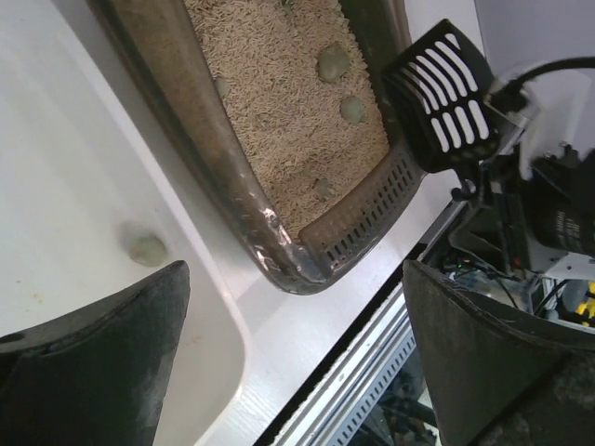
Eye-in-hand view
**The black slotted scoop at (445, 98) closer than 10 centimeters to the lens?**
No

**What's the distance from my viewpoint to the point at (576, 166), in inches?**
9.5 inches

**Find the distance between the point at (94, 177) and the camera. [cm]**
28.0 centimeters

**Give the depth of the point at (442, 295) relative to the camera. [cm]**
10.6 centimeters

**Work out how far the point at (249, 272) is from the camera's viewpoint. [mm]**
382 millimeters

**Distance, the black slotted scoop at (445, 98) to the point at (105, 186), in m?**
0.292 meters

